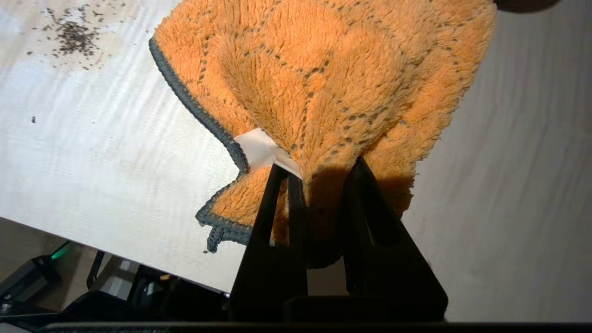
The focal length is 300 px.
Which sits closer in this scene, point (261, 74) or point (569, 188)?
point (261, 74)

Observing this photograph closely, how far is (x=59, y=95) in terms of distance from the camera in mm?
245

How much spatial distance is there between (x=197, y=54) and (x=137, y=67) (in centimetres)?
14.6

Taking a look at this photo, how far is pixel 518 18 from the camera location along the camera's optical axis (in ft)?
0.768

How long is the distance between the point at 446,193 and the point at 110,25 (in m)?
0.306

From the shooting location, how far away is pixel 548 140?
227 millimetres

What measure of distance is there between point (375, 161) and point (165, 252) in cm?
18.9

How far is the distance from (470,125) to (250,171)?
18.8 centimetres

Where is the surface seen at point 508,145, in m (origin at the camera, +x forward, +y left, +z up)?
(0.228, -0.163, 0.017)

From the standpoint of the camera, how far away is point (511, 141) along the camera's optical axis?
0.228 meters

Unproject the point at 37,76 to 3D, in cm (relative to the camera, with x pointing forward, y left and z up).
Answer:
(24.7, 21.7, 7.6)

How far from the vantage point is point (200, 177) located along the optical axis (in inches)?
9.36

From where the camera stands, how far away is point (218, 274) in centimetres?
23.3

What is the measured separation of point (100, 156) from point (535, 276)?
354mm

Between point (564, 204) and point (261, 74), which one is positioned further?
point (564, 204)

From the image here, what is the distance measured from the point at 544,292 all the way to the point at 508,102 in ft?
0.482

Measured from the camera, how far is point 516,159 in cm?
22.7

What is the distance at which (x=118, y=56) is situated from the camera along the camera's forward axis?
0.246 m

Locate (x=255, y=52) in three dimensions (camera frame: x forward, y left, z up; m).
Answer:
(0.118, 0.017, 0.046)

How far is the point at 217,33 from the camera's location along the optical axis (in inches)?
5.07
